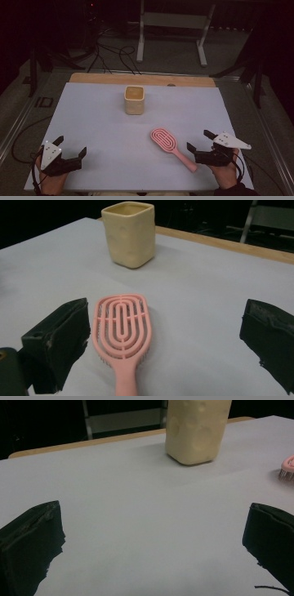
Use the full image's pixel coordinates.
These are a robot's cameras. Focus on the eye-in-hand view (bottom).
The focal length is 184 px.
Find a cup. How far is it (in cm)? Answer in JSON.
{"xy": [196, 429], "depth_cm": 28.8}
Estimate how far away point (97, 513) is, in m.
0.236
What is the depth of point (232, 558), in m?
0.180
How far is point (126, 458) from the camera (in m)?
0.362
